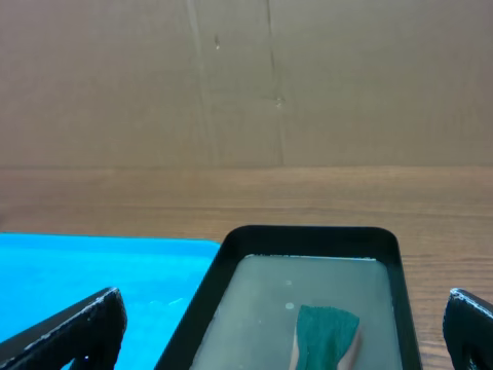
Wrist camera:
Input: Which way is the black tray at (268, 241) from the fingertips, left or right, and how far?
Output: Should be 1.8 cm to the left.
Input: With depth held fixed, what translation aligns the gripper with the sponge at (328, 333)?
Output: 3.8 cm to the right and 16.4 cm down should do it.
Input: how far do the fingers have to go forward to get to the sponge at (328, 333)
Output: 13.5 cm along the approach axis.
